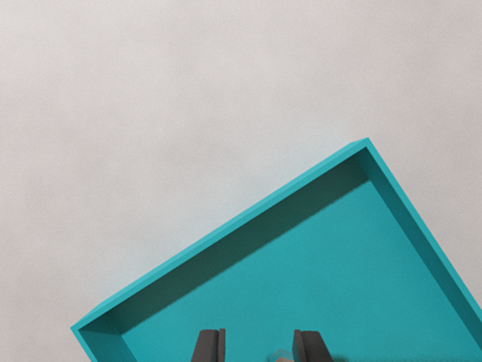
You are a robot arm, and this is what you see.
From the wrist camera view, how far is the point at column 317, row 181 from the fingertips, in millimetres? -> About 78mm.
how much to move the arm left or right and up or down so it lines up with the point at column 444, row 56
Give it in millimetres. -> It needs 93mm to the right and 85mm up.
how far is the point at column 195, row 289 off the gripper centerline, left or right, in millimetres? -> About 30mm to the left.
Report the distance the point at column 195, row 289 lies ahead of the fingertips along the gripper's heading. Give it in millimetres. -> Something like 48mm.
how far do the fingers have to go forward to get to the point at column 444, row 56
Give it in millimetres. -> About 86mm.
